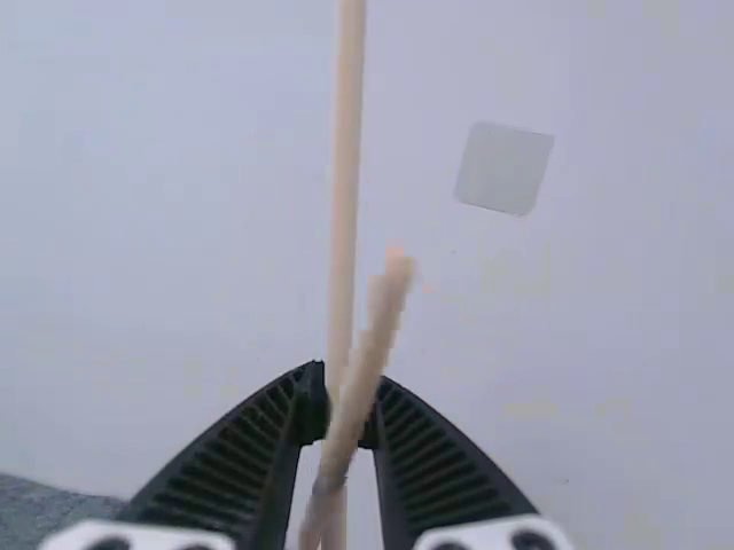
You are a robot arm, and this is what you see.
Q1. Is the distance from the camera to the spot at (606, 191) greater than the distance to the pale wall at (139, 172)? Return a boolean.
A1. False

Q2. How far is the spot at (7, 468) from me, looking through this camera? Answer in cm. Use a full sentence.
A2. The depth of the spot at (7, 468) is 53.7 cm.

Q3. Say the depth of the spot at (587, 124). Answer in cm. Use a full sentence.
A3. The distance between the lens and the spot at (587, 124) is 35.5 cm.

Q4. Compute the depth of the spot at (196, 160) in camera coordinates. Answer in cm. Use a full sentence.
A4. The spot at (196, 160) has a depth from the camera of 40.9 cm.

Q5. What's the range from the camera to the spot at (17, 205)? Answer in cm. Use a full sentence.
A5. The camera is separated from the spot at (17, 205) by 45.5 cm.

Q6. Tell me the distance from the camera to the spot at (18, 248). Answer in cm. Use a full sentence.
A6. The spot at (18, 248) lies at roughly 46.6 cm from the camera.

